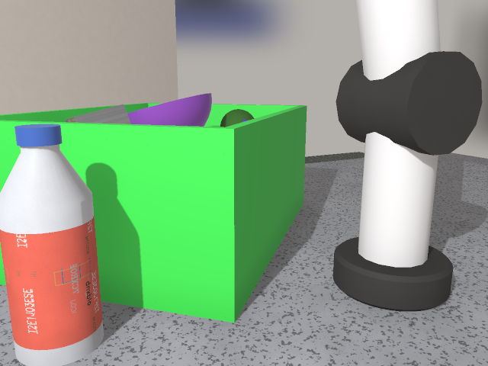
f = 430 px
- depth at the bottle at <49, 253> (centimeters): 29.7
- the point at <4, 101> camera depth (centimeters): 335.0
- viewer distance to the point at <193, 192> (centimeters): 35.8
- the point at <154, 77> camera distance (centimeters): 505.8
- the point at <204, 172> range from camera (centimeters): 35.1
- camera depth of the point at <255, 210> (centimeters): 42.1
